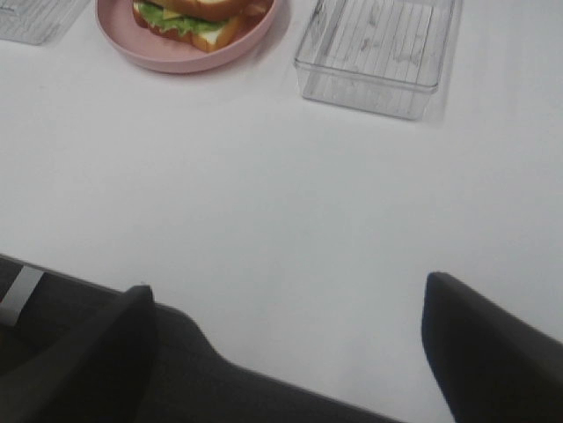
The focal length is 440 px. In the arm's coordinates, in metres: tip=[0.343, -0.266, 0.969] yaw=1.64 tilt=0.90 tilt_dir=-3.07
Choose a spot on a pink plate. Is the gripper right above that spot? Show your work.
Pink plate: pixel (149, 50)
Where the gripper would land: (276, 399)
Gap right in the picture ≈ -0.135 m
Gap up in the picture ≈ 0.346 m
Picture right, in the arm's axes = (cos(yaw), sin(yaw)) = (cos(1.64), sin(1.64)) = (-0.069, 0.998)
Picture up, in the arm's axes = (-sin(yaw), cos(yaw)) = (-0.998, -0.069)
Move = gap right · picture right + gap up · picture up = -0.135 · (-0.069, 0.998) + 0.346 · (-0.998, -0.069) = (-0.336, -0.159) m
Target = tip + move = (0.343, -0.266) + (-0.336, -0.159) = (0.007, -0.425) m
Length of the move = √((-0.336)² + (-0.159)²) = 0.372 m
Lined up (within 0.02 m)? 0.372 ≥ 0.02, so no
